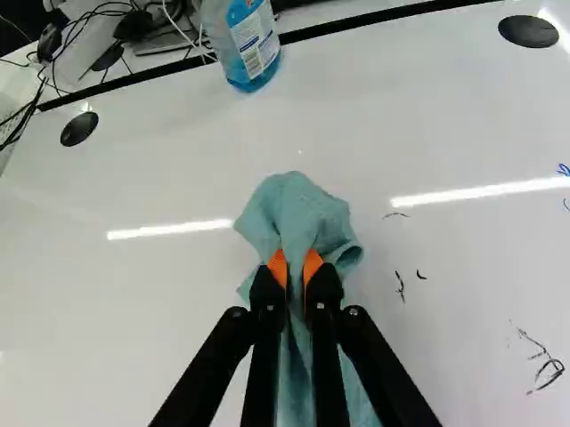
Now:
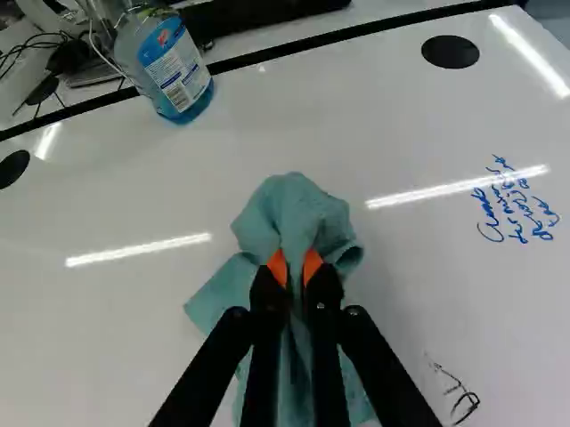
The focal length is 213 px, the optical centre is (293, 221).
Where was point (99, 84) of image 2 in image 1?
[165, 53]
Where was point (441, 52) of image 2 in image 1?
[518, 30]
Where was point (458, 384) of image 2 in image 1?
[543, 351]
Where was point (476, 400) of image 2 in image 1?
[561, 367]
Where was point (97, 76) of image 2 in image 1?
[163, 44]
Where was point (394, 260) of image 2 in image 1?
[477, 229]
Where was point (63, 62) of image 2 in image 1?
[130, 31]
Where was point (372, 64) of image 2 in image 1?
[447, 38]
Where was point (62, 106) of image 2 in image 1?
[129, 72]
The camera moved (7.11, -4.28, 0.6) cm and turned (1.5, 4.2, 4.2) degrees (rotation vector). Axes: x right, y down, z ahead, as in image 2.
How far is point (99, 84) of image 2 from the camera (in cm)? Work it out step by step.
Match in image 1: (165, 53)
Lens distortion: too large to triangulate
Depth by eye ≈ 42.8 cm
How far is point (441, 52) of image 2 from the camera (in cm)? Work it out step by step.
Match in image 1: (518, 30)
Lens distortion: too large to triangulate
Depth by eye ≈ 34.7 cm
